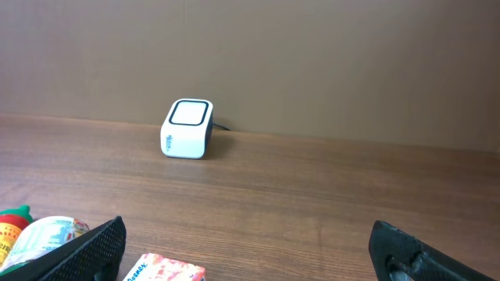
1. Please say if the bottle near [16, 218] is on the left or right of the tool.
left
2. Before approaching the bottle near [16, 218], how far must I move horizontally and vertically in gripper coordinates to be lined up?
left by 10.6in, then down by 5.3in
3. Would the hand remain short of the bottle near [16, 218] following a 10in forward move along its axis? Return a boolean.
false
